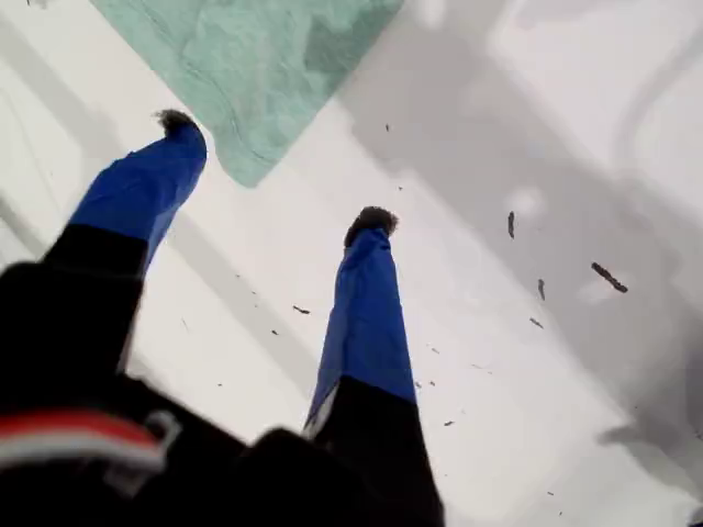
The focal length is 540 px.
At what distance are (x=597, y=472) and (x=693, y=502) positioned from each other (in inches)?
1.50

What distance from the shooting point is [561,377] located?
232mm

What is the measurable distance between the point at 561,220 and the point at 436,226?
51mm

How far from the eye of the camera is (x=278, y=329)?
1.052 feet

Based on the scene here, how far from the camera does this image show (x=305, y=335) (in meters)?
0.309

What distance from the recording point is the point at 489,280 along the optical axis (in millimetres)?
227

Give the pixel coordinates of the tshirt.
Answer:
(254, 55)

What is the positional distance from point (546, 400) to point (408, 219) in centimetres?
10.2

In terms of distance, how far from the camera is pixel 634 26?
162 mm

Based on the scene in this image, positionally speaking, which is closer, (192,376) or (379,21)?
(379,21)

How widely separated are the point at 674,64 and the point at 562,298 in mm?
92

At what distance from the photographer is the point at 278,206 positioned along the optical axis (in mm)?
276

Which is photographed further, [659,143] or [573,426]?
[573,426]

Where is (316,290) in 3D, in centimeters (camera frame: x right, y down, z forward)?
(-1.7, 1.4, 28.8)

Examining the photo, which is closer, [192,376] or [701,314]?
[701,314]

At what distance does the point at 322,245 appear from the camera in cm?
27.1

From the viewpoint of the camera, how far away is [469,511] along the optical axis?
0.999 feet

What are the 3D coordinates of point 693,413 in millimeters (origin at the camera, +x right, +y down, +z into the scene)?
(132, 57, 208)
